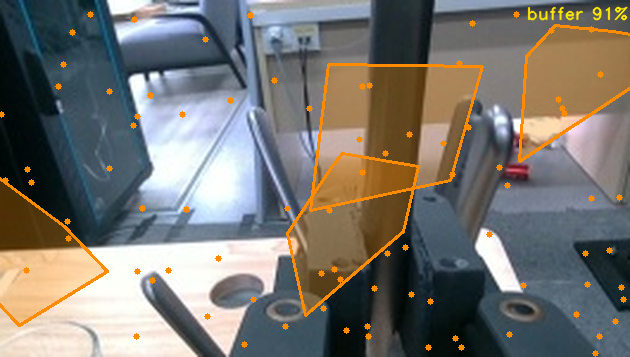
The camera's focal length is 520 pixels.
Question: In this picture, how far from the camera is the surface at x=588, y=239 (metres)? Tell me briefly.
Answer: Maybe 1.56 m.

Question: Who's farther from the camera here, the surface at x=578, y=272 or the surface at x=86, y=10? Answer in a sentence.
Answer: It's the surface at x=86, y=10.

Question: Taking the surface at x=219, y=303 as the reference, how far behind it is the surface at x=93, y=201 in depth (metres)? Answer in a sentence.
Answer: I'd say 1.29 m.

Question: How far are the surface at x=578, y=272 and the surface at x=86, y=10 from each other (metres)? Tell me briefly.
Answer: Looks like 1.77 m.

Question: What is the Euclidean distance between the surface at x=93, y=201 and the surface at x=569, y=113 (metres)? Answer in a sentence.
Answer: It comes to 1.58 m.

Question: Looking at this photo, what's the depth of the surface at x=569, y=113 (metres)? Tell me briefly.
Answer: Somewhere near 1.62 m.

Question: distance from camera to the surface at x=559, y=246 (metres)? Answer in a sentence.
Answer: The surface at x=559, y=246 sits about 1.55 m away.

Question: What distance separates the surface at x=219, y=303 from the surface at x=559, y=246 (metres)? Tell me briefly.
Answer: roughly 1.37 m

